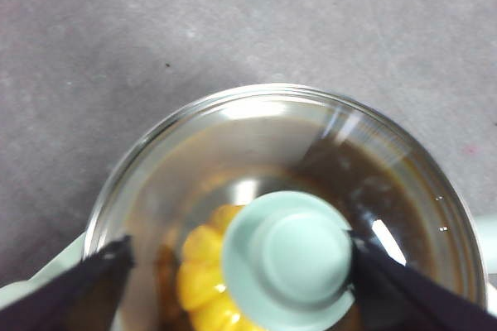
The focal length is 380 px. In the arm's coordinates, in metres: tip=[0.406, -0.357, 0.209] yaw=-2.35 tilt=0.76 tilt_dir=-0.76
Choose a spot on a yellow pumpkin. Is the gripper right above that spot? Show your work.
Yellow pumpkin: pixel (203, 287)
Where the gripper would land: (241, 246)
Gap right in the image ≈ -0.019 m
Gap up in the image ≈ -0.009 m
Image right, in the arm's axes = (cos(yaw), sin(yaw)) = (cos(-2.35), sin(-2.35)) = (-0.703, -0.711)
Image up, in the arm's axes = (-sin(yaw), cos(yaw)) = (0.711, -0.703)
Move = gap right * image right + gap up * image up = -0.019 * (-0.703, -0.711) + (-0.009) * (0.711, -0.703) = (0.007, 0.020) m
New position = tip + move = (0.406, -0.357) + (0.007, 0.020) = (0.413, -0.337) m
Distance to move = sqrt(0.007^2 + 0.020^2) = 0.021 m
Lined up (within 0.02 m)? 0.021 >= 0.02, so no
